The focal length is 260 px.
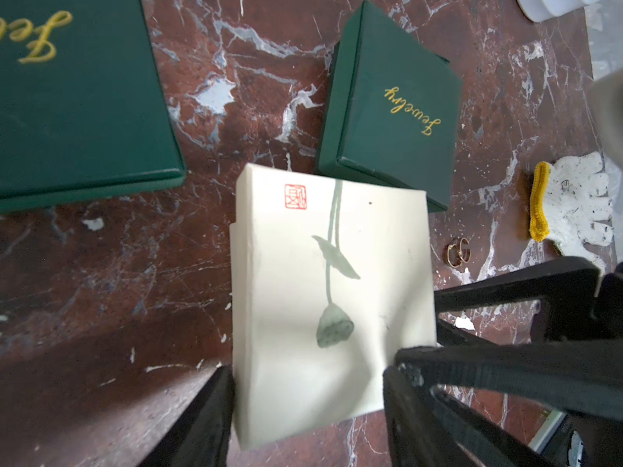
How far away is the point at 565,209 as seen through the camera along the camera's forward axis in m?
0.30

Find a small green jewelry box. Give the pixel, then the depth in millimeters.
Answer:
(388, 108), 139 millimeters

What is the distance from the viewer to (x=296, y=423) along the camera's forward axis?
0.09 m

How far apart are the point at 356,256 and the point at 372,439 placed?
138 mm

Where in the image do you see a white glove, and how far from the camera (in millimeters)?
[571,206], 311 millimeters

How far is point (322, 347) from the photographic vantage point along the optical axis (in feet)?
0.31

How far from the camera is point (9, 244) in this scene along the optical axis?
9.6 centimetres

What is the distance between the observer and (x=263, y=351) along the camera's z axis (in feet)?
0.28

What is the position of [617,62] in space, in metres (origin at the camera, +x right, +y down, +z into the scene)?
(0.479, -0.251, 0.412)

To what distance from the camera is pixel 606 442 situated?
3.02 inches

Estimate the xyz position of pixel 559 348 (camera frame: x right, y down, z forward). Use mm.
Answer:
(74, 32, 78)

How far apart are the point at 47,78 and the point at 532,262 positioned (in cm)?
38.6

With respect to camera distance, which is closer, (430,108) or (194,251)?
(194,251)

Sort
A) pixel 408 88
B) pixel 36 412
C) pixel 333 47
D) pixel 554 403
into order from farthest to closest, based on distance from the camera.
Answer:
pixel 333 47 > pixel 408 88 > pixel 36 412 > pixel 554 403

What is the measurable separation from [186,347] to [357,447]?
0.12 metres

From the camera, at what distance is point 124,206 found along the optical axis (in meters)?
0.11

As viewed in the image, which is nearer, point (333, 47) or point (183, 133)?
point (183, 133)

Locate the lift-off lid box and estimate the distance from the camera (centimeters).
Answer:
[327, 283], 10.0 centimeters

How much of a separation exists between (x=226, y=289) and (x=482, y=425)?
116 mm

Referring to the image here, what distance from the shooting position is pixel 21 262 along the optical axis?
97mm
